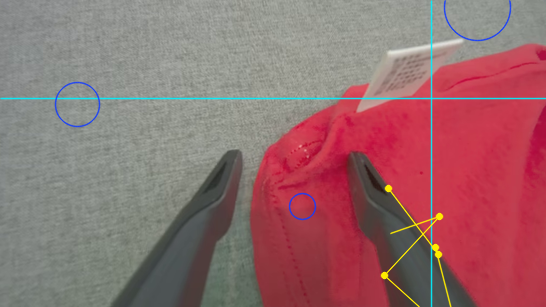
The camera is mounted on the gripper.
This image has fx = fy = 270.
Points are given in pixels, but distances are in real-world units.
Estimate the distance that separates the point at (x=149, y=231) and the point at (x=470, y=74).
15.9 cm.
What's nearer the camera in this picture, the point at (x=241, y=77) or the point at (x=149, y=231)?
The point at (x=149, y=231).
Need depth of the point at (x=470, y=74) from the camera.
11.9 cm.
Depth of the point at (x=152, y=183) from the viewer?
11.0 cm.
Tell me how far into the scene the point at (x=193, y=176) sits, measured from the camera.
11.2 cm.
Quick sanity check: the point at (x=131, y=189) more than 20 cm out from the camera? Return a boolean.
False
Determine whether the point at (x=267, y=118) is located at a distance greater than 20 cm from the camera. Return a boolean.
False
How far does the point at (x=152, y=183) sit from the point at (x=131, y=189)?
0.8 cm.
